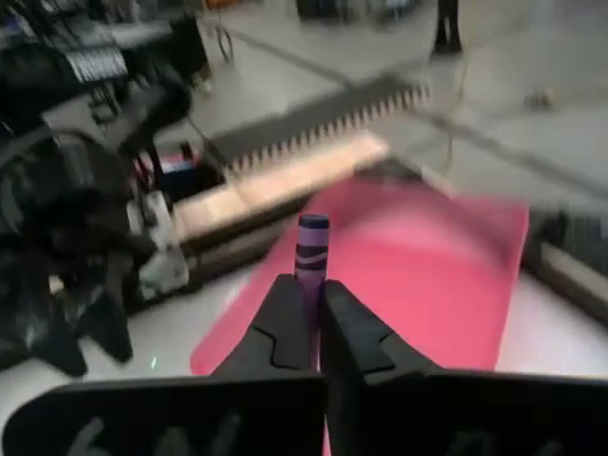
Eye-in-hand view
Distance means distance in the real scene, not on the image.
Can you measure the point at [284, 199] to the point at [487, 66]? Roughly 2.90 m
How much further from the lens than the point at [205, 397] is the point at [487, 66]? Roughly 2.88 m
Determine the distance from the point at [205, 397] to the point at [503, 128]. Roughly 2.51 m
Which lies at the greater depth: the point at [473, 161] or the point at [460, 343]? The point at [473, 161]
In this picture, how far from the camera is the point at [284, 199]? Roughly 0.53 m
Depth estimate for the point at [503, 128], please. Roughly 2.25 m
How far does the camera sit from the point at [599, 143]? Roughly 2.01 m
